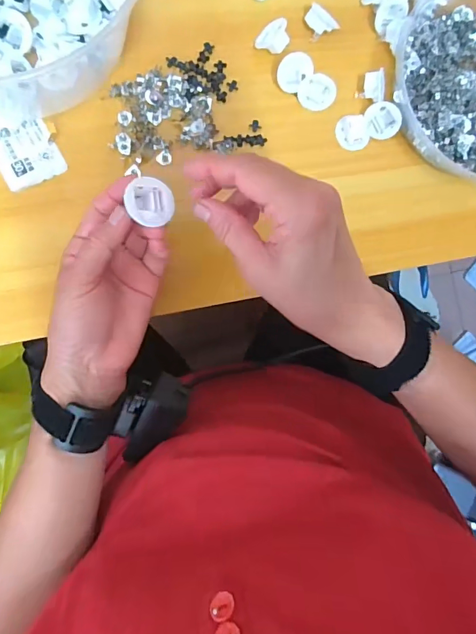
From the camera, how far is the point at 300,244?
0.22 meters

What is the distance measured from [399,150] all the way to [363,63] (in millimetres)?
91

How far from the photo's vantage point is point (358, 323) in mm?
247

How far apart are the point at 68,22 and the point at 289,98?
0.646 feet

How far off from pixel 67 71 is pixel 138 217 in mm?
175

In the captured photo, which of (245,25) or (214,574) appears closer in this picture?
(214,574)

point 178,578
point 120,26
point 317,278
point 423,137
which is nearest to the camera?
point 317,278

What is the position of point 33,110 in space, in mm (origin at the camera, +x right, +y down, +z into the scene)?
(-169, -174, 329)

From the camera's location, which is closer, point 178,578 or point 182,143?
point 178,578

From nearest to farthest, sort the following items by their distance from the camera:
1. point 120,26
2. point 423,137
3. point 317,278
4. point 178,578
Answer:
point 317,278, point 178,578, point 120,26, point 423,137

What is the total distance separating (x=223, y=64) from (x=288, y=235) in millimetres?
225

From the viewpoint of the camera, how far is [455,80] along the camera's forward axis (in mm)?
379

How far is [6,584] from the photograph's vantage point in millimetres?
294

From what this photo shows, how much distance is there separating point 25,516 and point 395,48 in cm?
48.1

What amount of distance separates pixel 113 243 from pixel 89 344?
0.07 metres

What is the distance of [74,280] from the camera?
0.27 meters

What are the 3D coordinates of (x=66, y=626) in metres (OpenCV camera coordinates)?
(-0.096, 0.169, 0.262)

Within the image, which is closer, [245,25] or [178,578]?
[178,578]

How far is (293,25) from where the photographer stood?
0.36 m

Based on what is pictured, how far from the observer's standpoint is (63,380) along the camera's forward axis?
0.29 meters

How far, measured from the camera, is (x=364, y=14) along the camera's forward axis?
369 mm

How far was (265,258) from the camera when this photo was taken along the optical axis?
0.24 meters

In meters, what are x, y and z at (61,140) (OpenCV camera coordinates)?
(-0.148, -0.151, 0.337)
